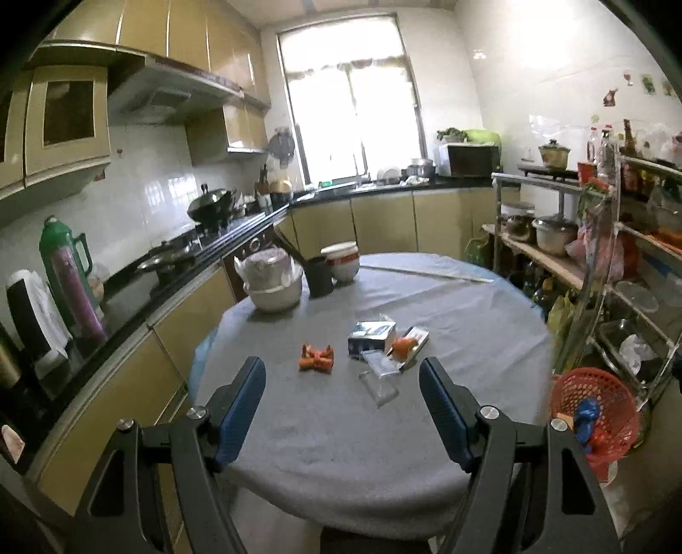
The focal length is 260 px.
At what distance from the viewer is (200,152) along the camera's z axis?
1.411 m

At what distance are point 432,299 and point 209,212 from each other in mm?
1199

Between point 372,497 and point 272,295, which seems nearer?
point 372,497

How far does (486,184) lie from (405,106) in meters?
1.032

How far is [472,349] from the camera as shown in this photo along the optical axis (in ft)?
1.513

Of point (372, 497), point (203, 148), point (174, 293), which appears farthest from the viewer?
point (203, 148)

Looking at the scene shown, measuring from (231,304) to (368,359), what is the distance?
671 mm

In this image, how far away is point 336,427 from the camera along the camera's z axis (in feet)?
1.218

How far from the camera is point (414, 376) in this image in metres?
0.438

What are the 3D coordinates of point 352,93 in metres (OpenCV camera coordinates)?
(0.103, -1.760, 1.826)

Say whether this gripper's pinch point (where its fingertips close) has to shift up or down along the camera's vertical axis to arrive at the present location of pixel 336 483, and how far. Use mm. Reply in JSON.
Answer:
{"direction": "down", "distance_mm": 221}

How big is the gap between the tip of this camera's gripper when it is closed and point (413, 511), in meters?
0.286

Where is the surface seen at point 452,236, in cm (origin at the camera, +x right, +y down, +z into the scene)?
(80.5, -40.0, 173.0)

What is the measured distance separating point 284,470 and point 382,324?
0.330 metres

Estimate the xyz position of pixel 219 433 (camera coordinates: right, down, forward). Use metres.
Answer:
(-0.037, 0.043, 0.066)

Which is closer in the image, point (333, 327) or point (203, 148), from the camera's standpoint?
point (333, 327)

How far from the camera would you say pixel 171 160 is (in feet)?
4.064

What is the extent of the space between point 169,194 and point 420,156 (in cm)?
204.3

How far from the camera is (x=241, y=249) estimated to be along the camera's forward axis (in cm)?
106.7

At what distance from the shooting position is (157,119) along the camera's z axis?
984mm

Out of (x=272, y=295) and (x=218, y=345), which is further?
(x=272, y=295)

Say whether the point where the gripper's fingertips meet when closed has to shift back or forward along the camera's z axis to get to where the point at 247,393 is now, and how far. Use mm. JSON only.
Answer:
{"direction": "back", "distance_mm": 39}

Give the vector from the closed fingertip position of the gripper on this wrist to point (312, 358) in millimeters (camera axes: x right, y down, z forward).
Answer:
(-55, 95, 375)

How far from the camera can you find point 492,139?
150.8 cm

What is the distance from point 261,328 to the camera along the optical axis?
0.672 m

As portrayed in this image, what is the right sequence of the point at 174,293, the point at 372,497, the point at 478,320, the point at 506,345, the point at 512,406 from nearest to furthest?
the point at 372,497
the point at 512,406
the point at 506,345
the point at 478,320
the point at 174,293

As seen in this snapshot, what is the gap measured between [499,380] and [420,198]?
1.521 metres
